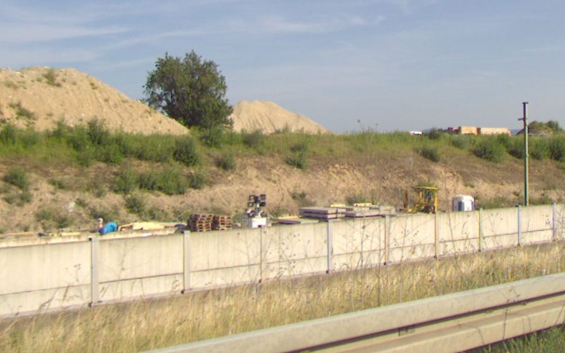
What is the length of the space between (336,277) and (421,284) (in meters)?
2.78

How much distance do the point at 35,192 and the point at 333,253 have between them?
93.1ft

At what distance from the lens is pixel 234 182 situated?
54.0 metres

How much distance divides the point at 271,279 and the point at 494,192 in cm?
4942

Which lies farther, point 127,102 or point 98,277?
point 127,102

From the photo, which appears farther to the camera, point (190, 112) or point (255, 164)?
point (190, 112)

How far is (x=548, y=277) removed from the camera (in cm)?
1354

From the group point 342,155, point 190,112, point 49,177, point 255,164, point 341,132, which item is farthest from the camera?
point 190,112

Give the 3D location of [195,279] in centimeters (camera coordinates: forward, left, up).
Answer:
(1933, 227, -260)

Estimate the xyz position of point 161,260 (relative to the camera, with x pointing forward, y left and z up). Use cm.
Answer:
(1870, 307, -204)

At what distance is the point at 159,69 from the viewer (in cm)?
7903

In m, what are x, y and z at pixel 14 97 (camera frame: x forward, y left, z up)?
(63.66, 23.13, 6.65)

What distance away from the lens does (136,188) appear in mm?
48991

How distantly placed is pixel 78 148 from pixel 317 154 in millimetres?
20549

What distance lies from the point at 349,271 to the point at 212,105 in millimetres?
57664

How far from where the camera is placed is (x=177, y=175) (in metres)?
51.2

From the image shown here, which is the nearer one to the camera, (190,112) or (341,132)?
(341,132)

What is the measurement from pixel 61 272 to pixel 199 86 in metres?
62.0

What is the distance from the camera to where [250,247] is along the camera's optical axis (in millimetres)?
20348

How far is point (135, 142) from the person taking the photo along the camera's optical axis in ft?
180

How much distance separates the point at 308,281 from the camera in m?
21.4

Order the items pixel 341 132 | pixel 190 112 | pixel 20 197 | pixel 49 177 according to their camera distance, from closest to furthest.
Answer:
1. pixel 20 197
2. pixel 49 177
3. pixel 341 132
4. pixel 190 112

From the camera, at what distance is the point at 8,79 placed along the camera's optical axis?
6599 cm
